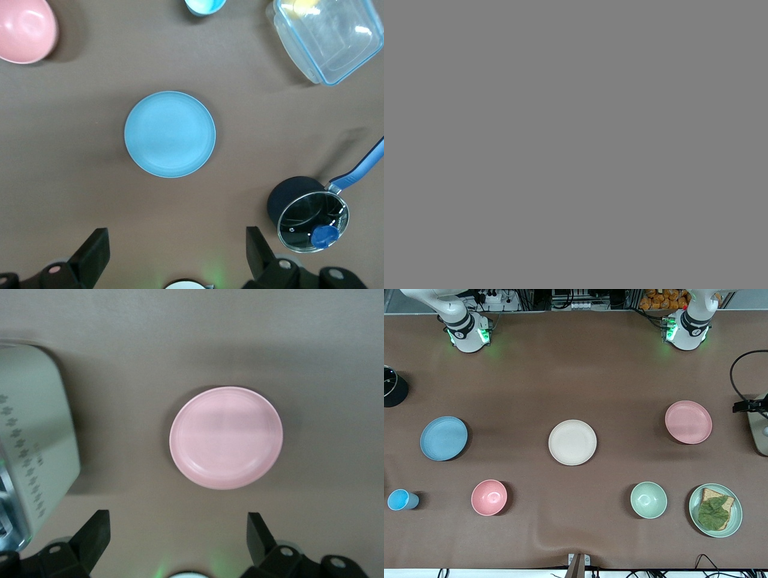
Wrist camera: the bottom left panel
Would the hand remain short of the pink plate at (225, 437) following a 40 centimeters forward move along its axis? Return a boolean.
false

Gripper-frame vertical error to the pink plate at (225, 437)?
3.6 centimeters up

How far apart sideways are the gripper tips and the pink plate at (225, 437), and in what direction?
6.9 centimeters right

